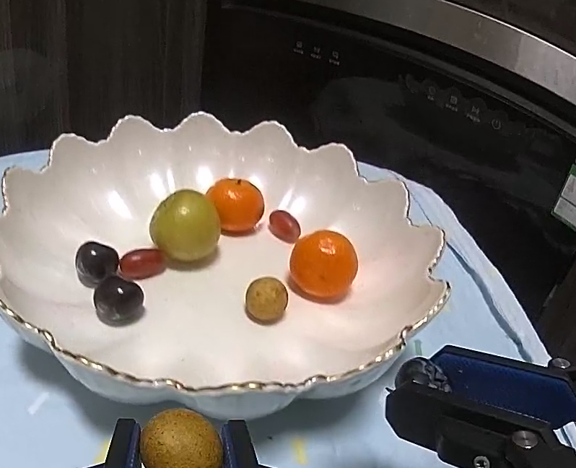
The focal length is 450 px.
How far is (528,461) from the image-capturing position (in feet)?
0.273

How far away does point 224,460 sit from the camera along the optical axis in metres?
0.102

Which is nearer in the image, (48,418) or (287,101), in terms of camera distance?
(48,418)

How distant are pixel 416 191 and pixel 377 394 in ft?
0.878

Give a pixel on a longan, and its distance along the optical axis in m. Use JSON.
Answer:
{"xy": [181, 449], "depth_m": 0.097}

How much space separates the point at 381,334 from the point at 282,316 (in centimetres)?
6.5

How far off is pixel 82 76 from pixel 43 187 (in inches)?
13.90

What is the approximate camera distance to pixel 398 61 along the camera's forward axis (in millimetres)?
501

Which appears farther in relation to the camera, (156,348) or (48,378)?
(156,348)

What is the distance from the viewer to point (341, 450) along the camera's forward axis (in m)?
0.211

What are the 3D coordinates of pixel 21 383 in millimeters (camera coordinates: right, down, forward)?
(-141, 78, 196)

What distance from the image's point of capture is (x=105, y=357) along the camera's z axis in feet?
0.698

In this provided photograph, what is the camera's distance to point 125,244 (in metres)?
0.307

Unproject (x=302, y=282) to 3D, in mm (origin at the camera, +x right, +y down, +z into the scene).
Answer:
(9, 31, 287)

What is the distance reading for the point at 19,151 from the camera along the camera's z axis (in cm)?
51.8

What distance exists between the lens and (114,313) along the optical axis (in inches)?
9.24

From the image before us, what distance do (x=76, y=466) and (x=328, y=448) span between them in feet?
0.418

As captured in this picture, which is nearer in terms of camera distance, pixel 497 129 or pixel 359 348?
pixel 359 348
